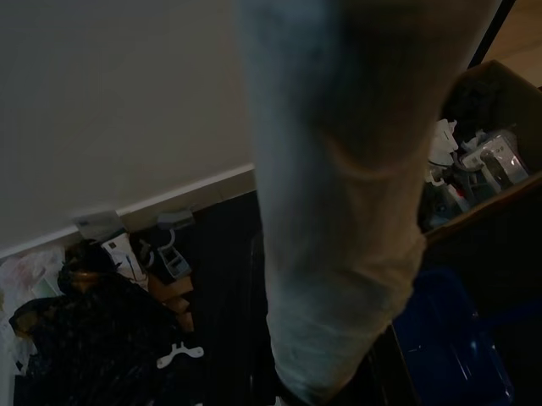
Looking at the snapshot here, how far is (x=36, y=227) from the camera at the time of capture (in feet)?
2.10

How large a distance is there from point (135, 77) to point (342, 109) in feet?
1.58

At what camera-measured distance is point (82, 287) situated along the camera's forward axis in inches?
22.83

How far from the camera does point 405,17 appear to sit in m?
0.03

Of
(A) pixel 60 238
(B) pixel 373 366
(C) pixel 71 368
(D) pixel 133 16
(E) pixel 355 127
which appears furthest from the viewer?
(A) pixel 60 238

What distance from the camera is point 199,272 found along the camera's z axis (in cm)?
69.2

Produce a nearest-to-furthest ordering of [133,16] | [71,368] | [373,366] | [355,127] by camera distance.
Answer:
[355,127] < [373,366] < [133,16] < [71,368]

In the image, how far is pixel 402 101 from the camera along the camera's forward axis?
0.129 feet

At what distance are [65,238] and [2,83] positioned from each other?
0.36 metres

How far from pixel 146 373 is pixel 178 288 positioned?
6.13 inches

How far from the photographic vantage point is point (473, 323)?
21.97 inches

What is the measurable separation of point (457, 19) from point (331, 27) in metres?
0.01

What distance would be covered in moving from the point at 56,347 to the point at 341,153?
2.213ft

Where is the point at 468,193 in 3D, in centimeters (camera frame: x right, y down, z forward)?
(36.6, -1.4, 65.0)

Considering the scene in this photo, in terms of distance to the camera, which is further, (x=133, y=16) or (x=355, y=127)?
(x=133, y=16)

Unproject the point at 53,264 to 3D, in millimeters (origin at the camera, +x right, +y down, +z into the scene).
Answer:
(-431, 124, 669)

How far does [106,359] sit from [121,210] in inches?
10.69

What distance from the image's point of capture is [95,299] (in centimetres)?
56.8

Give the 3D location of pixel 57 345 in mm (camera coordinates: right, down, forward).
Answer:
(-353, 235, 556)

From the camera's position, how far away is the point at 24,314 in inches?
22.91

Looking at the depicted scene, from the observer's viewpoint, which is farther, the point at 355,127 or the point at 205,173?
the point at 205,173

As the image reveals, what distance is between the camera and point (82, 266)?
62.2 centimetres

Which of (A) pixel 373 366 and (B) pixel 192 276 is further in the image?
(B) pixel 192 276
